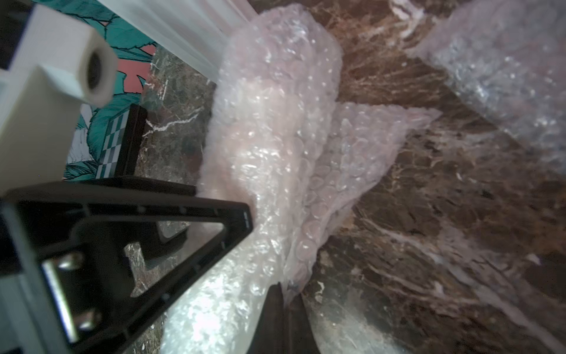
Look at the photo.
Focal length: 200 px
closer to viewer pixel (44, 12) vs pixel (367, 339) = Pixel (44, 12).
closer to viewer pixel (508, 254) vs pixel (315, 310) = Pixel (508, 254).
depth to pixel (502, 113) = 95 millimetres.
